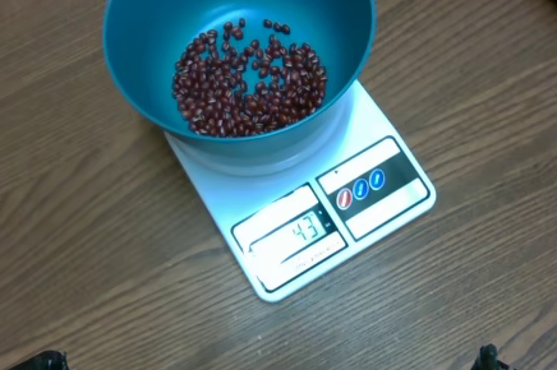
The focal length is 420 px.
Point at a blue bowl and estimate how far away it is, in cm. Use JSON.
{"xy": [151, 26], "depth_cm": 29.1}
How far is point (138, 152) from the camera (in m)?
0.349
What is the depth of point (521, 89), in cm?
34.1
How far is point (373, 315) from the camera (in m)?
0.302
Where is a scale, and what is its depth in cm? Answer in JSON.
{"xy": [307, 203], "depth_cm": 30.6}
